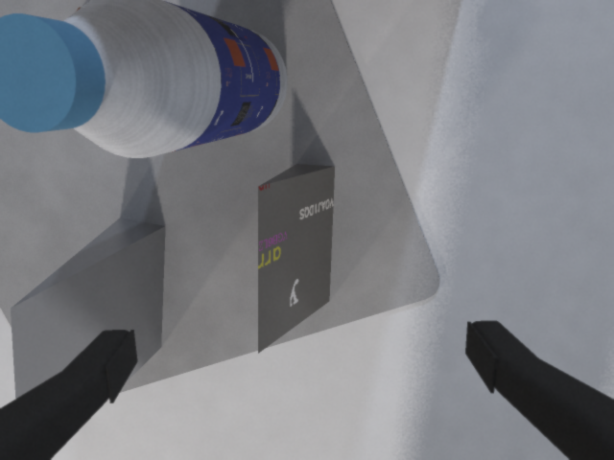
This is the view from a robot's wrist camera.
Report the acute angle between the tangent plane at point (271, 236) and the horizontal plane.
73 degrees

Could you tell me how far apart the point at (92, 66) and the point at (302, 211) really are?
5.6 inches

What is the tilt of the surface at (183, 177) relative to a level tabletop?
0 degrees

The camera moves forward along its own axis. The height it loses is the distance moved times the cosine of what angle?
20 degrees

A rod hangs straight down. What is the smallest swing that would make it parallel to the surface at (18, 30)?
90 degrees

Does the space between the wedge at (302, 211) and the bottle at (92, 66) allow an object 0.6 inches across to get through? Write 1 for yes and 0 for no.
1

